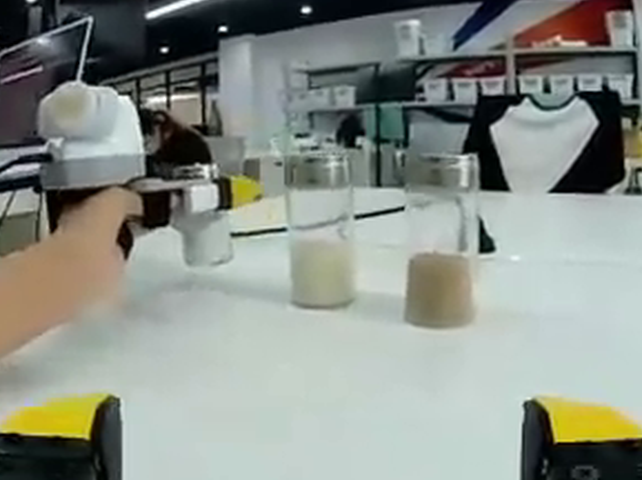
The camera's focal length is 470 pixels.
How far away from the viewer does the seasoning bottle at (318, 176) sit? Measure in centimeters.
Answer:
35.8 cm
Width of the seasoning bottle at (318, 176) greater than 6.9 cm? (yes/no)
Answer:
no
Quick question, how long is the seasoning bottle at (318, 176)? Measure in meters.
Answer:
0.122 m
